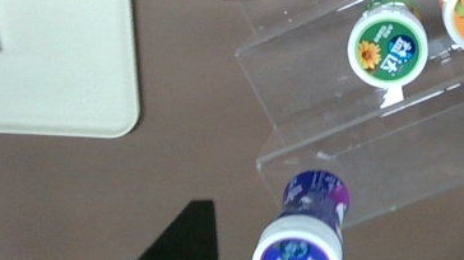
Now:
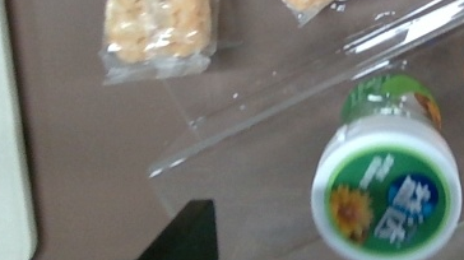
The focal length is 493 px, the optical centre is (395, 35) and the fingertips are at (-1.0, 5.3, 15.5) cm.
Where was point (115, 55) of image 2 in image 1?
out of view
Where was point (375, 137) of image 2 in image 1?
[383, 14]
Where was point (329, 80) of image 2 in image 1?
[352, 1]
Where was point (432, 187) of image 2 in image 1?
[412, 44]
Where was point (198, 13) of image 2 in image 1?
out of view
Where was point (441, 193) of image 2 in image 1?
[417, 47]
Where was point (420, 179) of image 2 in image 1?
[406, 38]
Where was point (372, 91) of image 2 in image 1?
[381, 1]
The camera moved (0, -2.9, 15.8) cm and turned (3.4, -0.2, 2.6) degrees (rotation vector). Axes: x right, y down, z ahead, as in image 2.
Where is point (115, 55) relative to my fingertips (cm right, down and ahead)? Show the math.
Same point in image 1: out of view, so can't triangulate
Depth by eye ≈ 29.0 cm
Right of the camera ≈ -16.7 cm
Down from the camera ≈ 1.2 cm
Offset = (right, down, depth) - fingertips = (-16.7, 1.2, 29.0) - (-1.0, 5.3, 15.5) = (-15.7, -4.1, 13.5) cm
Between the fingers? no
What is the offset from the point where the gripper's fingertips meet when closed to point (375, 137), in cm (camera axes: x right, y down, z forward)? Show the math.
Same point in image 1: (383, 14)
Lens distortion: small
Without the rotation = (383, 14) rotated by (-3.4, 0.2, -2.6) degrees = (384, 44)
Parallax in y = 44 - 137 = -93 px
Pixels from centre = 44 - 35 = 9 px
Depth = (focal length * move down - pixels from centre * move ahead) / parallax = (493 * (-2.9) - 9 * 15.8) / (-93) = (-1429.7 - 142.2) / (-93) = -1571.9 / (-93) = 16.9 cm
Right of the camera = (x - centre x) * depth / focal length = (375 - 395) * 16.9 / 493 = -0.7 cm
Down from the camera = (y - centre y) * depth / focal length = (137 - 35) * 16.9 / 493 = 3.5 cm
Offset = (right, down, depth) - fingertips = (-0.7, 3.5, 16.9) - (-1.0, 5.3, 15.5) = (0.3, -1.8, 1.4) cm
Between the fingers? no
